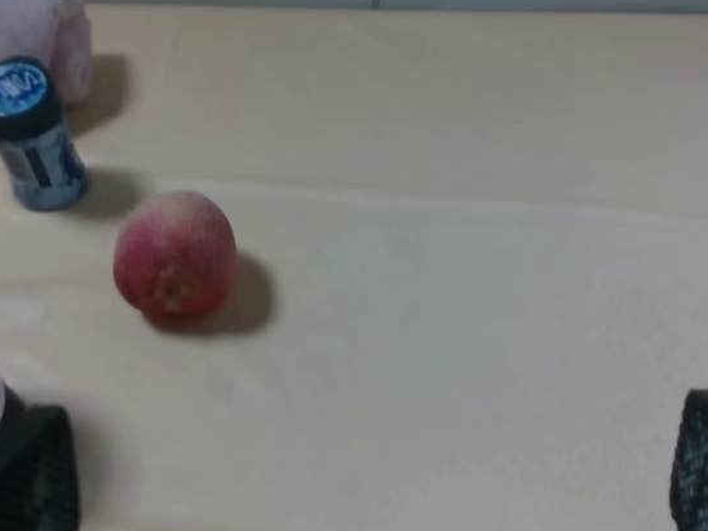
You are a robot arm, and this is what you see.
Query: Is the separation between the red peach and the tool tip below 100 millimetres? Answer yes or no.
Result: no
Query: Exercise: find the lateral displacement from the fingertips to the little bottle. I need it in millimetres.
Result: 190 millimetres left, roughly.
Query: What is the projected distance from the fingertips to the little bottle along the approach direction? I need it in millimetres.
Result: 359 millimetres forward.
